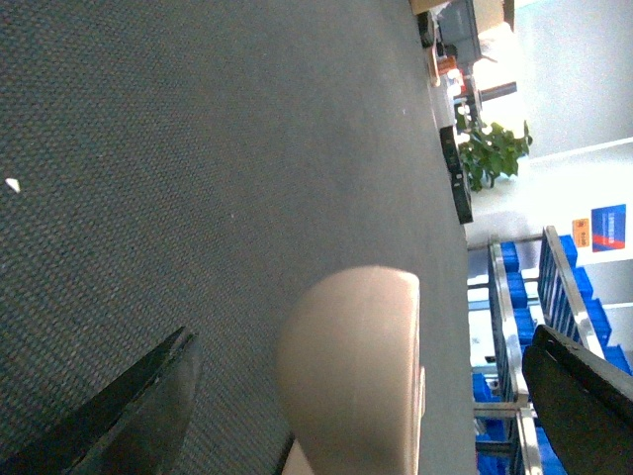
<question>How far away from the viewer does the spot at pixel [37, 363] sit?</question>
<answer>About 9.5 centimetres.</answer>
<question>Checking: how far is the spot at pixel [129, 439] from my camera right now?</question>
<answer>About 7.2 centimetres.</answer>
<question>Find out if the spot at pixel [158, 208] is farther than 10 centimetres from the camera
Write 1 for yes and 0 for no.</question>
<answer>1</answer>
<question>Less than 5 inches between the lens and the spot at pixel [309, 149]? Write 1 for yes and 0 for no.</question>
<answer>0</answer>
